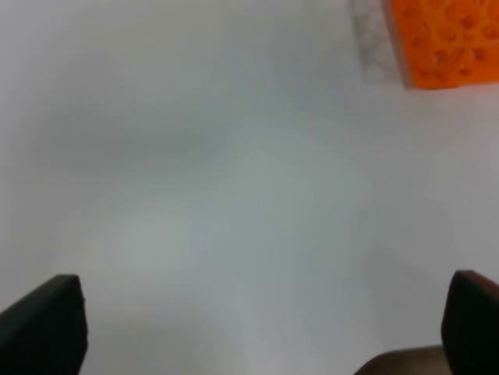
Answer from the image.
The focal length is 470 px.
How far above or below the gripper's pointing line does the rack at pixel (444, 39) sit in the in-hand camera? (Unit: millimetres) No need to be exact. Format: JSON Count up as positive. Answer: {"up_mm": 36}
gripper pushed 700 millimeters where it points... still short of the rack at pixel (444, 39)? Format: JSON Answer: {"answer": false}
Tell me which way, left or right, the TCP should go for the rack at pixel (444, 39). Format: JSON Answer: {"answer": "right"}
